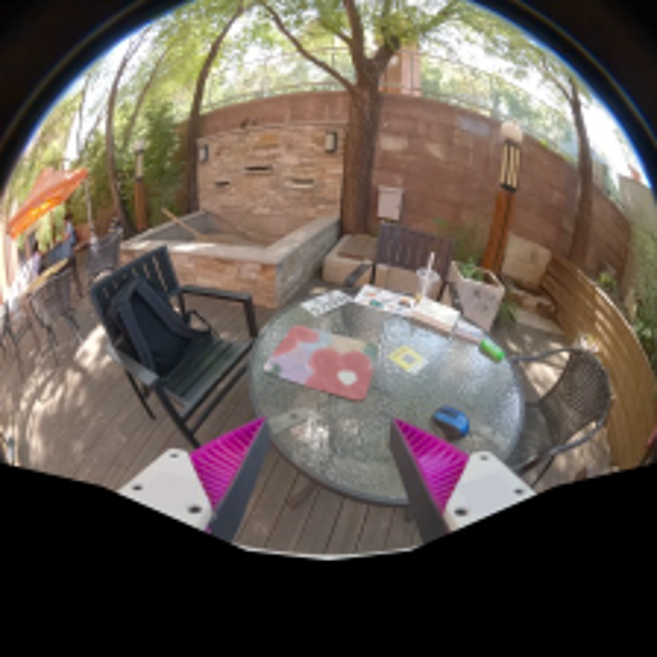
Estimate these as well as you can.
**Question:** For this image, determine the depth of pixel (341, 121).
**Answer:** The range from the camera to pixel (341, 121) is 2.568 m.

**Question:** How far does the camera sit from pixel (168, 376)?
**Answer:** Pixel (168, 376) appears at a camera distance of 0.920 m.

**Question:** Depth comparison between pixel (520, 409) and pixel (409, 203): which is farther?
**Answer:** In terms of distance to the camera, between pixel (520, 409) and pixel (409, 203) the larger belongs to pixel (409, 203).

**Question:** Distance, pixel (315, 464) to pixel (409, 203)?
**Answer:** Straight-line distance, pixel (315, 464) to pixel (409, 203): 3.536 m.

